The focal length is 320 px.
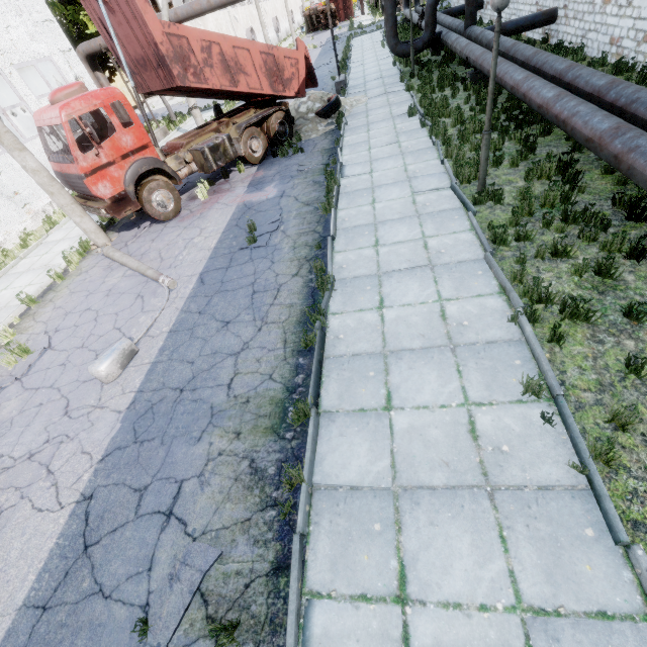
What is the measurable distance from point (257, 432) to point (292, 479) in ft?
3.32

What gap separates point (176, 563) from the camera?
3.71 meters

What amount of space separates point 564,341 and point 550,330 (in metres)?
0.39

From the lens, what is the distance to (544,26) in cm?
1538

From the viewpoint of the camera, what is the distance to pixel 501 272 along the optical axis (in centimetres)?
549

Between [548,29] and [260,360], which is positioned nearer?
[260,360]

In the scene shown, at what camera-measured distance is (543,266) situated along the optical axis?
555cm

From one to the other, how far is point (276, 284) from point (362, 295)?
202 cm

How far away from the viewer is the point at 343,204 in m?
8.90

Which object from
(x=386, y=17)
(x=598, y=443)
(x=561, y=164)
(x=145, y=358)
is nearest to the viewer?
(x=598, y=443)

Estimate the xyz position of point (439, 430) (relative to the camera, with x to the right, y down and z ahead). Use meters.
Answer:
(1.45, 1.34, 4.06)

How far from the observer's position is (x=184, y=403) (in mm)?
5355

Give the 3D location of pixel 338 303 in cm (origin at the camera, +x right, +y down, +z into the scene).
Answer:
(28, -37, 615)

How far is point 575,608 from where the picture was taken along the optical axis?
2758 millimetres

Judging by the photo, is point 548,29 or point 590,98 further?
point 548,29

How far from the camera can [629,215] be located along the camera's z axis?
5742mm

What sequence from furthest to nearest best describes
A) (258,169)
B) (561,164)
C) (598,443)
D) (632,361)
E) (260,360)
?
(258,169) → (561,164) → (260,360) → (632,361) → (598,443)

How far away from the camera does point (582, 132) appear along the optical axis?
20.6 feet

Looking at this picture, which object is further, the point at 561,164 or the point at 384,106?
the point at 384,106

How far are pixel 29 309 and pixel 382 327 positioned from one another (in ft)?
32.5

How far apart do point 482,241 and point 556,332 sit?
250 cm

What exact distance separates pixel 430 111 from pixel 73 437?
13964mm

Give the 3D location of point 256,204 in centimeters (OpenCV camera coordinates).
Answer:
(-215, -380, 1034)
